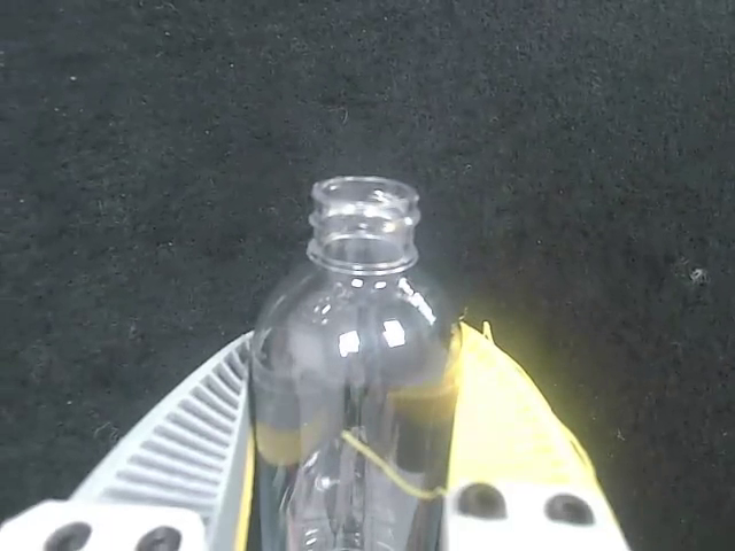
how far away is pixel (x=264, y=247) from the camera in this shot
Tell me briefly.
Roughly 20 cm from the viewpoint.
What is the distance between the camera and pixel (x=299, y=198)? Tell me briefly.
The camera is 20 cm from pixel (x=299, y=198).
What distance is there between pixel (x=199, y=200) and pixel (x=504, y=303)? Tell me briefly.
Roughly 13 cm in a straight line.
Please estimate how far pixel (x=645, y=158) lies from pixel (x=264, y=247). Tell me briefly.
They're about 18 cm apart.
So which is further, pixel (x=199, y=200) or pixel (x=645, y=158)? Tell me briefly.
Pixel (x=645, y=158), I'd say.
